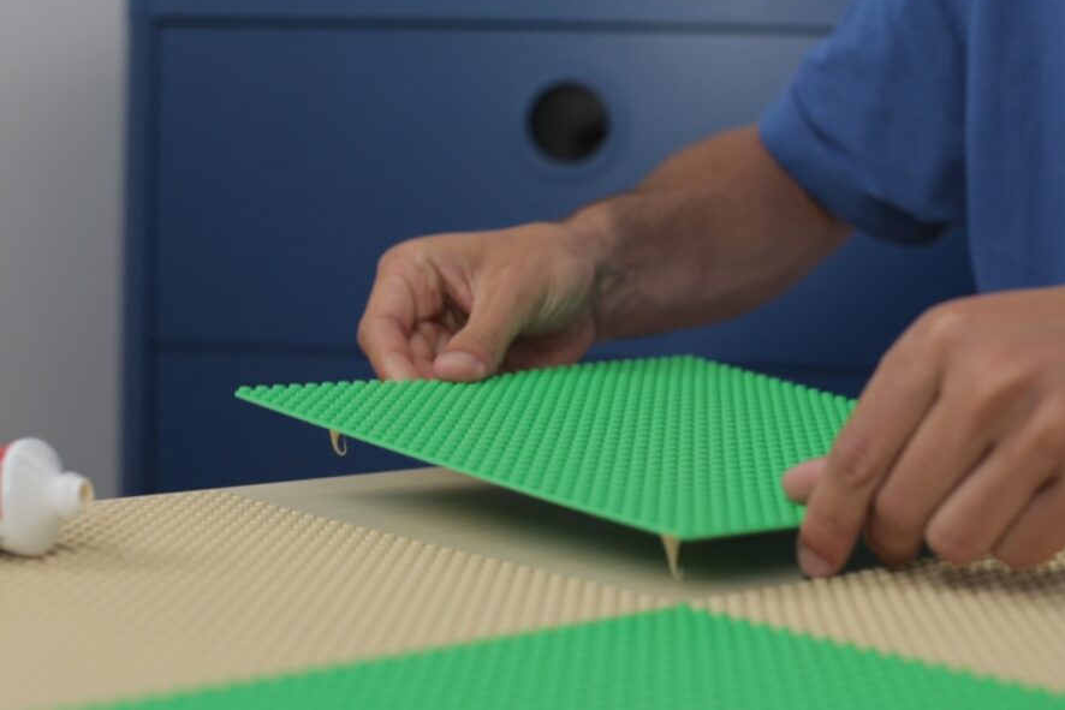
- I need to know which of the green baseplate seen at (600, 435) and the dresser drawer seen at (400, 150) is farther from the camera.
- the dresser drawer
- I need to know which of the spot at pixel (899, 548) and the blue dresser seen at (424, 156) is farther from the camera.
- the blue dresser seen at (424, 156)
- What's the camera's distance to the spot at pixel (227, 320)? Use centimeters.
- 201.6 cm
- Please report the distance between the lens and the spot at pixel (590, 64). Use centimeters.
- 195.6 cm
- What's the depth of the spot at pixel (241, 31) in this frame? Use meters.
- 1.995 m
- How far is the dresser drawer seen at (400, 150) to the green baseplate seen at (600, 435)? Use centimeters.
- 91.0 cm
